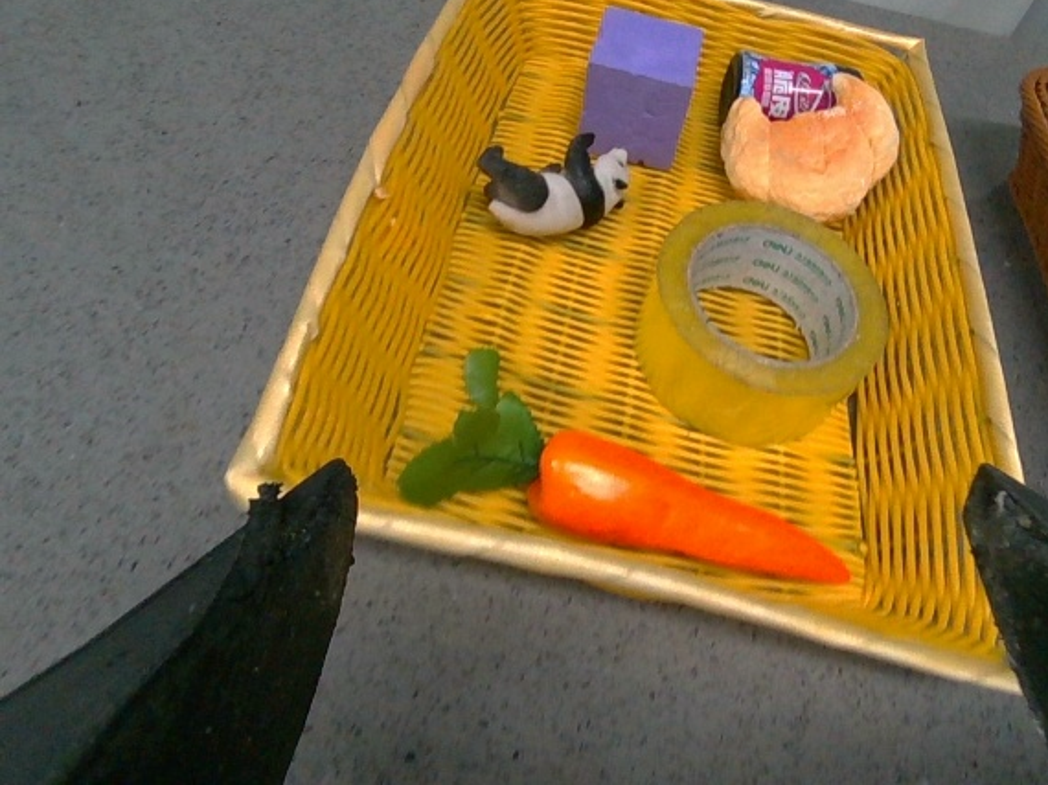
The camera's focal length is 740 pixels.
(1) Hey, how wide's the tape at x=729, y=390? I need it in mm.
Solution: 99
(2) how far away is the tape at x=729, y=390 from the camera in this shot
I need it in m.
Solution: 0.306
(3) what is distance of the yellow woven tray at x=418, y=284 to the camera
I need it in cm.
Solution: 33.7
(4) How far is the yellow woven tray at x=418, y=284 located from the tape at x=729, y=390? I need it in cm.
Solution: 14.8
